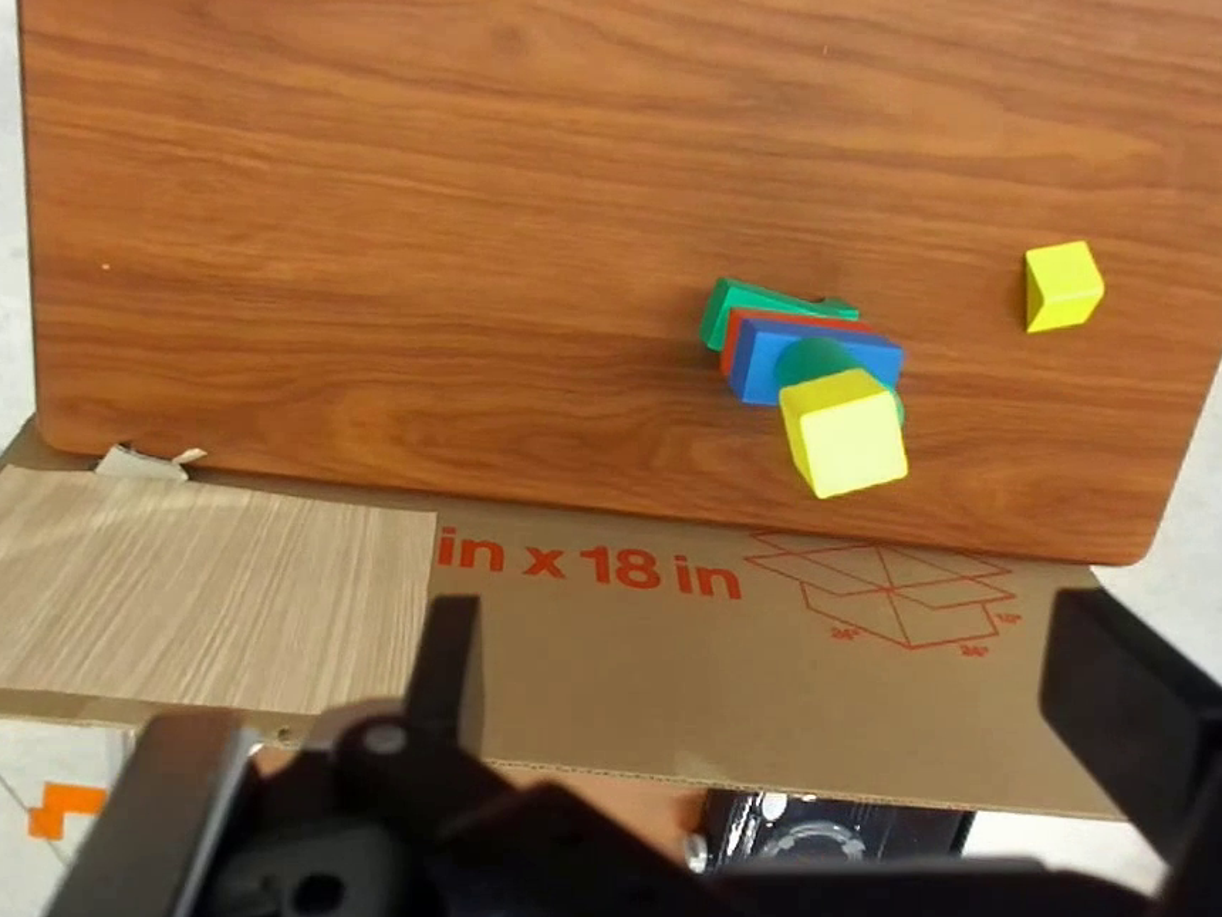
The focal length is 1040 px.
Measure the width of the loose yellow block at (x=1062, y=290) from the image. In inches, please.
Approximately 1.4 in.
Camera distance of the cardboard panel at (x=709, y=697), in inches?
18.9 in from the camera.
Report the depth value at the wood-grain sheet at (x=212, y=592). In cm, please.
It's roughly 48.1 cm from the lens.
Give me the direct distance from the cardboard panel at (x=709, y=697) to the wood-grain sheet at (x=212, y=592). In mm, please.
approx 234 mm
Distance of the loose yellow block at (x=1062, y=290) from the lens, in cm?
50.1 cm, roughly.
